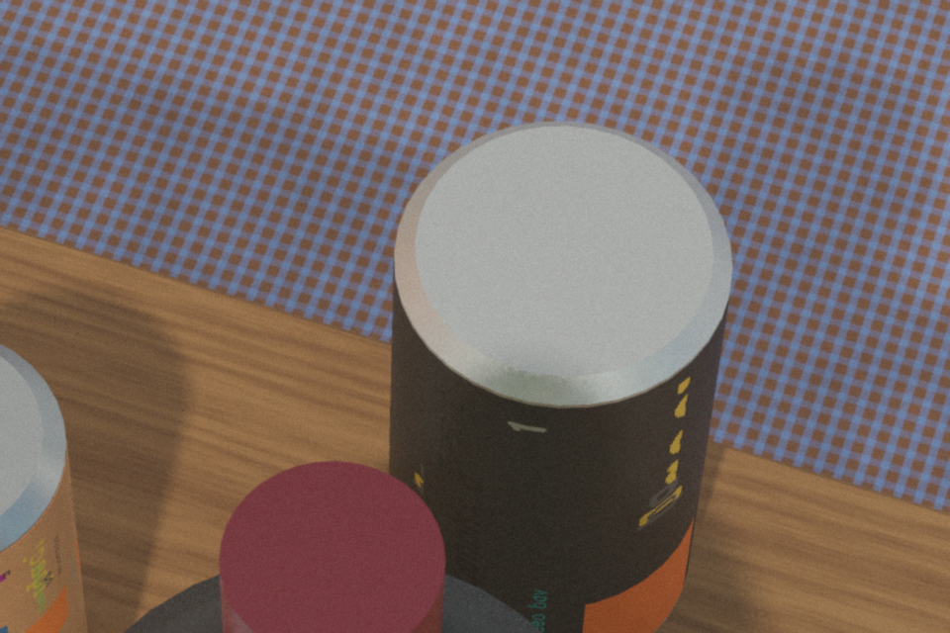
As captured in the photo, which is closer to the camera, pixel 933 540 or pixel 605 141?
pixel 605 141

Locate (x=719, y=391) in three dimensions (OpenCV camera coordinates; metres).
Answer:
(0.115, 0.035, 1.930)

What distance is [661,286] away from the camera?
794mm

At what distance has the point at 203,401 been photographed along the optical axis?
0.920 meters

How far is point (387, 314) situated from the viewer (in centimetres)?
194.7

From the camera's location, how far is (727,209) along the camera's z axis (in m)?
1.984

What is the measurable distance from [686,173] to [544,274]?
0.126ft

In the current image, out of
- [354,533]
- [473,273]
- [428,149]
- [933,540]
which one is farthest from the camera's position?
[428,149]

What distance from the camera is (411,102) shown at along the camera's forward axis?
2.012 meters

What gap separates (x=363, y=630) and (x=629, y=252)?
26.7 cm

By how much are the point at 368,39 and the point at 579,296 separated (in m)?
1.248

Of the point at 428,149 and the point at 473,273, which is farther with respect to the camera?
the point at 428,149

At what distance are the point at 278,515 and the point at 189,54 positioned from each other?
1487 mm

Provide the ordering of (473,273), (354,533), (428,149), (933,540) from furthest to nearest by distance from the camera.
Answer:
1. (428,149)
2. (933,540)
3. (473,273)
4. (354,533)

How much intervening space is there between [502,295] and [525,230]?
16 millimetres

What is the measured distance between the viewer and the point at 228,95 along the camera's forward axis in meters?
2.011

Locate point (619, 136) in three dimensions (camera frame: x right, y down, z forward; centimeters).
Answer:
(2.9, -3.5, 81.3)

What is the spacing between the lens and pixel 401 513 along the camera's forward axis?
549mm

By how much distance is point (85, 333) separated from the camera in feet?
3.045

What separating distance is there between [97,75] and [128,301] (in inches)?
43.04

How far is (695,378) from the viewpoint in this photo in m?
0.800

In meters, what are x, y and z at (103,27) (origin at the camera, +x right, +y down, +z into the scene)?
(-0.183, -0.143, 2.031)

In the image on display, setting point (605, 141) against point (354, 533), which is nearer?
point (354, 533)
